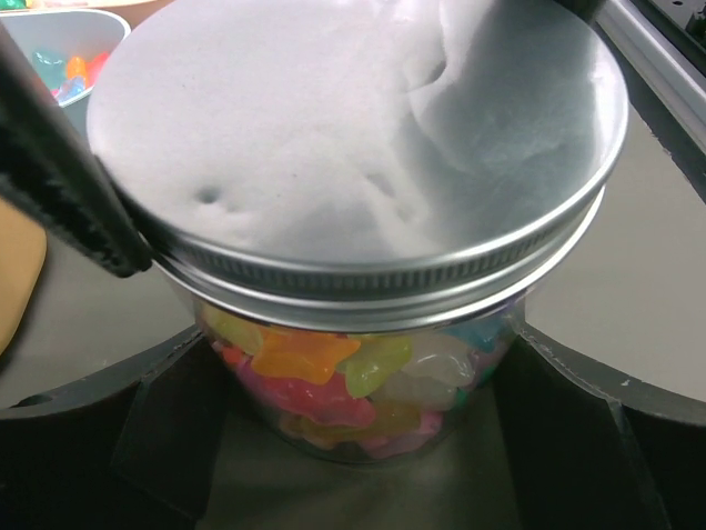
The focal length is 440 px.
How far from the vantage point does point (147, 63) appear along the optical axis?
7.1cm

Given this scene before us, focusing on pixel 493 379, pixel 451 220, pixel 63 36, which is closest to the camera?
pixel 451 220

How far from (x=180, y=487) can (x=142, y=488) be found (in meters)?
0.02

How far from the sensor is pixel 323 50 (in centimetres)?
7.1

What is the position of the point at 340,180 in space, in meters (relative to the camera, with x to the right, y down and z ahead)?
(-0.002, -0.011, 0.056)

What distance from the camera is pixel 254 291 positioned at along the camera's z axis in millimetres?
56

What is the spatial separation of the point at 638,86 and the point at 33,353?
33.4 cm

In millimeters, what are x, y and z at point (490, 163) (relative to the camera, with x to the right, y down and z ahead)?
(18, -13, 57)

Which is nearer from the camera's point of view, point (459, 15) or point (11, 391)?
point (459, 15)

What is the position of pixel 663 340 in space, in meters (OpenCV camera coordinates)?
(0.107, 0.026, 0.147)

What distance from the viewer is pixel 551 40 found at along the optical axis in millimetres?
72

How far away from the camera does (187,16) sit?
0.260ft

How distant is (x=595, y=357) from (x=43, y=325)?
0.20 m

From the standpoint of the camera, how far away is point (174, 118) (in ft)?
0.21

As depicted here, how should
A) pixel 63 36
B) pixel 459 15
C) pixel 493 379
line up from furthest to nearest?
pixel 63 36 → pixel 493 379 → pixel 459 15

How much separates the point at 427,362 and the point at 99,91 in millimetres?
71

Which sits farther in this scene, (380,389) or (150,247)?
(380,389)

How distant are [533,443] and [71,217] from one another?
10.5 centimetres

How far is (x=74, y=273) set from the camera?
171 mm

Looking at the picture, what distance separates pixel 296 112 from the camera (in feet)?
0.21

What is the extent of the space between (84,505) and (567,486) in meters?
0.09

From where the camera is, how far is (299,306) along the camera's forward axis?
0.06 meters

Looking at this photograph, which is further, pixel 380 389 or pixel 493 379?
pixel 493 379
